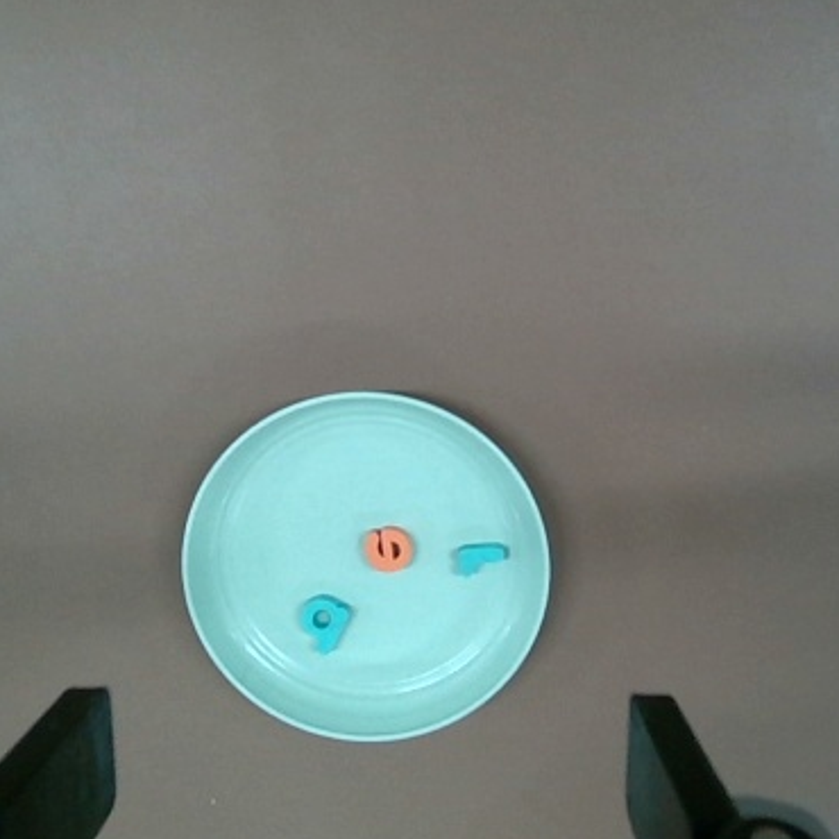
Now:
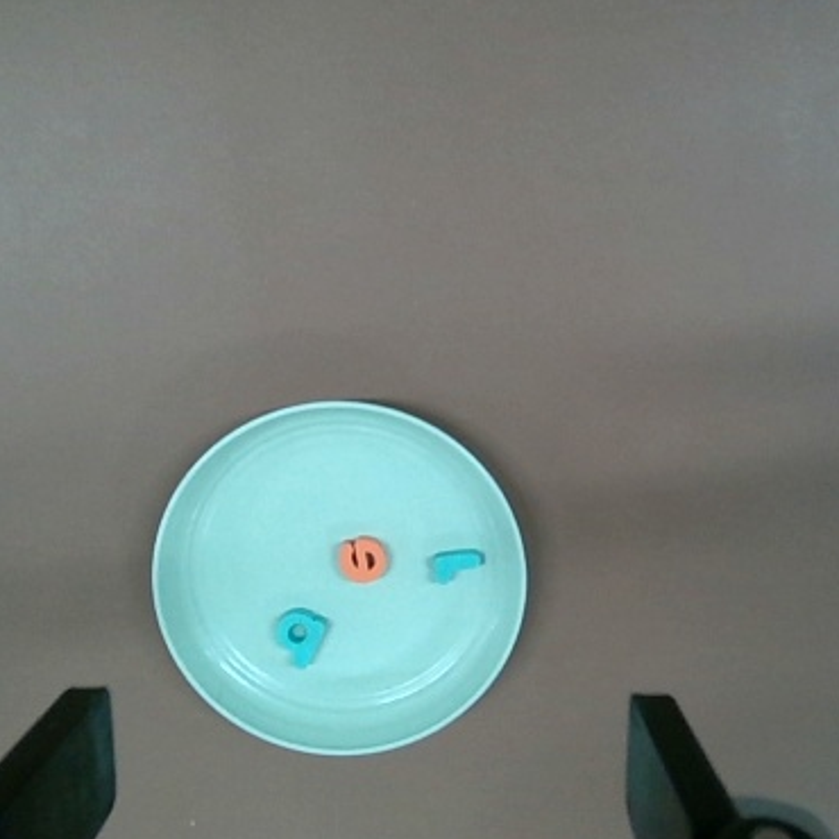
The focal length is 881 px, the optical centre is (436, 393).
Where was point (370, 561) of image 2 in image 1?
[396, 551]
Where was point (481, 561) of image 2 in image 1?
[506, 555]
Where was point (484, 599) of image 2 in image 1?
[506, 593]
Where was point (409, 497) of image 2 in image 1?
[436, 489]
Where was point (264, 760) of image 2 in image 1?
[285, 743]
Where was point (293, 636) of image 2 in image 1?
[317, 621]
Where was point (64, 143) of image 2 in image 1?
[110, 131]
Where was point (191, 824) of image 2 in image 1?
[212, 802]
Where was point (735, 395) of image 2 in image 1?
[765, 399]
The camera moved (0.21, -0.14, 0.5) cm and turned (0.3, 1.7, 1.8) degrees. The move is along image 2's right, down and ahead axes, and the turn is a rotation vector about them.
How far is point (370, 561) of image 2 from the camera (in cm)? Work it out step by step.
Match in image 1: (396, 551)
Lens distortion: small
With the camera's turn undone = (396, 551) rotated by (-0.3, -1.7, -1.8) degrees = (375, 558)
Disparity in x = 375 − 370 = 5 px, too small to triangulate
Estimated depth ≈ 48.0 cm
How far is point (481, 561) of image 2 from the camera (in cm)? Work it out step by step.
Match in image 1: (506, 555)
Lens distortion: small
With the camera's turn undone = (506, 555) rotated by (-0.3, -1.7, -1.8) degrees = (485, 558)
Disparity in x = 485 − 481 = 4 px, too small to triangulate
Estimated depth ≈ 47.6 cm
